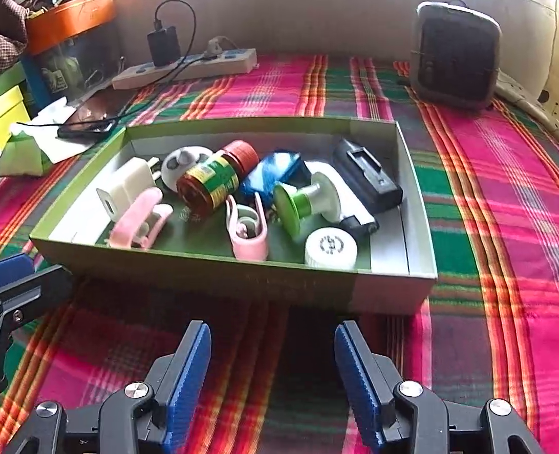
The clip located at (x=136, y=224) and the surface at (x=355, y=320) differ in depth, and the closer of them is the surface at (x=355, y=320).
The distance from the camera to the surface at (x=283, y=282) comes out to fourteen centimetres.
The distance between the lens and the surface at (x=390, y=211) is twenty centimetres.
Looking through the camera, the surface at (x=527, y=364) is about twelve centimetres away.
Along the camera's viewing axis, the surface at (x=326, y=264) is fifteen centimetres out.
